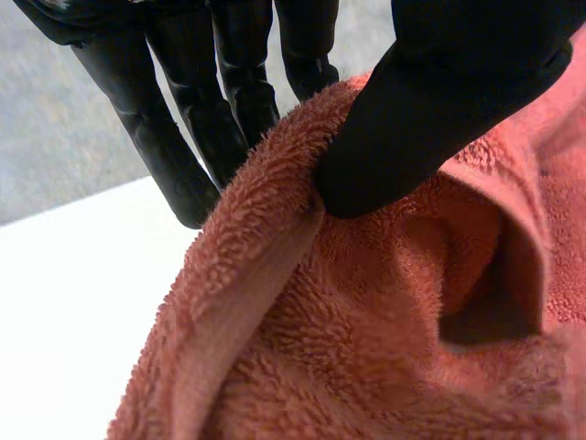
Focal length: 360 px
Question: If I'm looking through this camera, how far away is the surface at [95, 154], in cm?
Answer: About 61.7 centimetres.

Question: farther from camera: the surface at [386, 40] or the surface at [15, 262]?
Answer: The surface at [386, 40], by depth.

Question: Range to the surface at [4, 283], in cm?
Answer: Around 37.5 centimetres.

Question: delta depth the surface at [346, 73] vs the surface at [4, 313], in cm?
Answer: 39.1 centimetres more distance.

